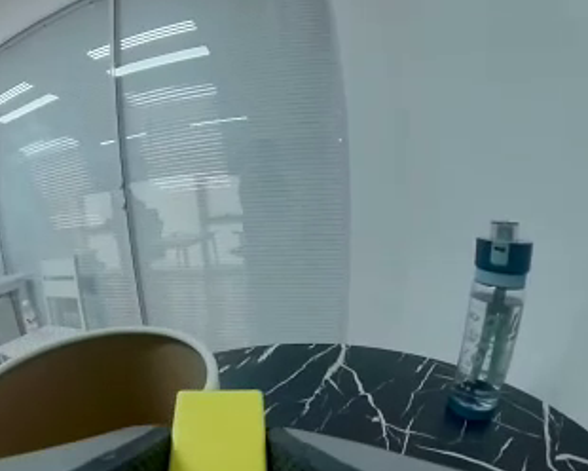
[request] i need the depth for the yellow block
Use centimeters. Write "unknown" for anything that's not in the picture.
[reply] It's roughly 8.2 cm from the lens.
